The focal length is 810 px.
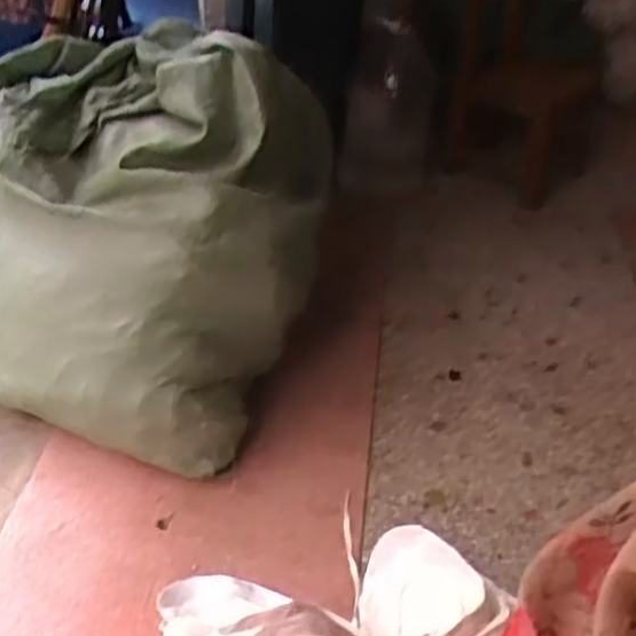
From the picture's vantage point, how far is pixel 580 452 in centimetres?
138.4

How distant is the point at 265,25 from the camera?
123.8 centimetres

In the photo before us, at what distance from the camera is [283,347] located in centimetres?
136.9

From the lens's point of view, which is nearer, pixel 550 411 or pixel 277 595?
pixel 277 595

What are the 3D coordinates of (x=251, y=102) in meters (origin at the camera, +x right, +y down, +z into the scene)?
(-0.097, -0.310, 1.185)

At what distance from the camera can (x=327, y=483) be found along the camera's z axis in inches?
51.11

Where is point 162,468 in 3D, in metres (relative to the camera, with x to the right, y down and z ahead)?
(-0.239, 0.231, 1.227)

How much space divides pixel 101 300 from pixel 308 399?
1.381 feet

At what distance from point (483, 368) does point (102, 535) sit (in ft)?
2.480

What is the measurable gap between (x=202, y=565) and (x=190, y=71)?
2.236 feet

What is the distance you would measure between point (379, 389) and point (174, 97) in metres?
0.664

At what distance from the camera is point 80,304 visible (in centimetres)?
114.2

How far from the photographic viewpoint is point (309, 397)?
54.88 inches

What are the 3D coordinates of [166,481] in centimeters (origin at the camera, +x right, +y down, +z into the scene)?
(-23.0, 24.9, 121.2)

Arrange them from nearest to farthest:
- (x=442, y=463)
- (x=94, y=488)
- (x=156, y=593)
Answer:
1. (x=156, y=593)
2. (x=94, y=488)
3. (x=442, y=463)

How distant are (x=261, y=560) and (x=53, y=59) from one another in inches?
34.85

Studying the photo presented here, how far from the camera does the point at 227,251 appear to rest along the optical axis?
1.171 m

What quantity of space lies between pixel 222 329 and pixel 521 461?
1.776 feet

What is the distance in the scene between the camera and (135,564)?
42.99 inches

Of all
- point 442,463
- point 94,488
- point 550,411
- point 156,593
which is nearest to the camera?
point 156,593

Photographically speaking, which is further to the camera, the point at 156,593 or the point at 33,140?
the point at 33,140

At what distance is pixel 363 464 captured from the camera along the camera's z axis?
4.359ft

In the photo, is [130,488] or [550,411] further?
[550,411]
